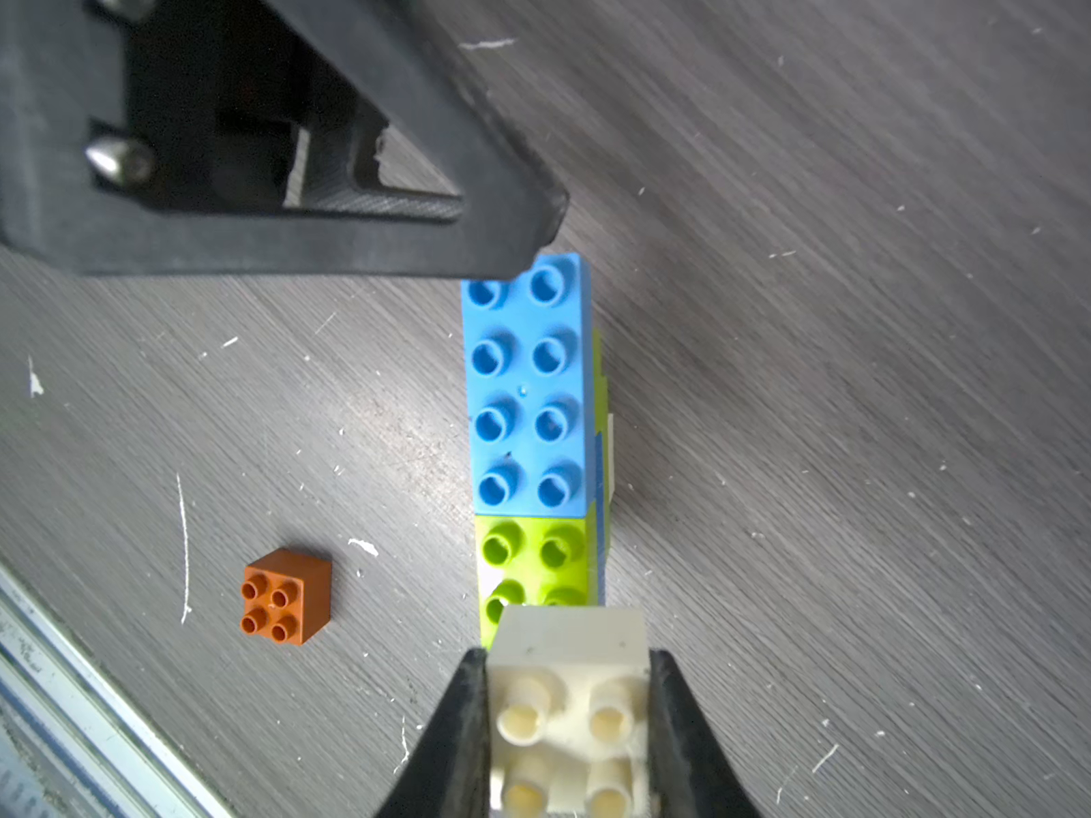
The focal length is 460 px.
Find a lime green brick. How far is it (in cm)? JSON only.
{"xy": [536, 555], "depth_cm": 11.5}
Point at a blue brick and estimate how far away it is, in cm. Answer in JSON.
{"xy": [528, 336], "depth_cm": 11.4}
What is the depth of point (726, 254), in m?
0.177
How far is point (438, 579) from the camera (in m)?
0.217
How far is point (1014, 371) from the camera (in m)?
0.165
